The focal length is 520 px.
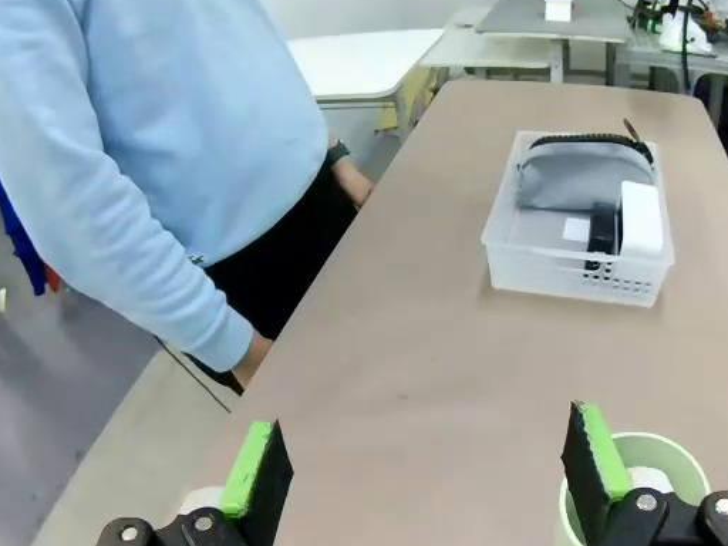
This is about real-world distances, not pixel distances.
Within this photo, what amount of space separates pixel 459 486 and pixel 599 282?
0.273m

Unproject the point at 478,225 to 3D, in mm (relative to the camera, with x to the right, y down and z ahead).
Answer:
(157, -65, 694)

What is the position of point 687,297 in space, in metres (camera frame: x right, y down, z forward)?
(0.379, 0.030, 0.523)

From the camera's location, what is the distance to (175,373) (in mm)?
1700

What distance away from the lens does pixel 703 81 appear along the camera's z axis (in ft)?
5.592

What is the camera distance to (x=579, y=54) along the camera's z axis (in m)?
2.387

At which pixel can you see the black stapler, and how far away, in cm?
(602, 226), 60.7 cm

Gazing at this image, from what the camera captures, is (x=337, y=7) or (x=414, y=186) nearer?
(x=414, y=186)

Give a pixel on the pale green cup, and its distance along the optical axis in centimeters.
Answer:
(681, 471), 24.3 centimeters

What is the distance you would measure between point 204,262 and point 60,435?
1.381 m

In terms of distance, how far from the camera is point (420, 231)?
70.7 centimetres

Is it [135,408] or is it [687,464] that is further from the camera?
[135,408]

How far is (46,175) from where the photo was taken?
390mm

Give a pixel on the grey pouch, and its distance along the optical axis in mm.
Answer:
(577, 175), 653 mm

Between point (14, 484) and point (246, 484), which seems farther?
point (14, 484)

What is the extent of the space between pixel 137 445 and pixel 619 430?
148.7cm

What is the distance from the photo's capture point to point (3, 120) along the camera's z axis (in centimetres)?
36.2

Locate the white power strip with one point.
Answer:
(641, 218)

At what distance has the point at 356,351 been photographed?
560 millimetres

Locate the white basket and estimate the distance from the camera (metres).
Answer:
(556, 268), 0.535 metres

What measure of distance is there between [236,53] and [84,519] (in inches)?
56.88

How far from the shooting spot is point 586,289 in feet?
1.784
